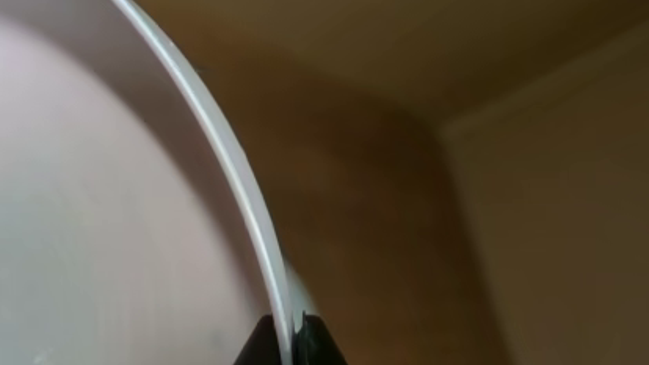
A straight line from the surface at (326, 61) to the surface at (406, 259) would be 27.6 centimeters long.
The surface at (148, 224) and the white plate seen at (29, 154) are 3.6 centimeters apart.
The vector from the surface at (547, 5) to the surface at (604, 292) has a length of 36.9 centimeters.
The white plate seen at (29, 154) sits 11.7 centimeters from the camera.
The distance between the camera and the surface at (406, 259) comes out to 65.7 centimeters.
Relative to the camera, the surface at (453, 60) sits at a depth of 73.1 centimeters.
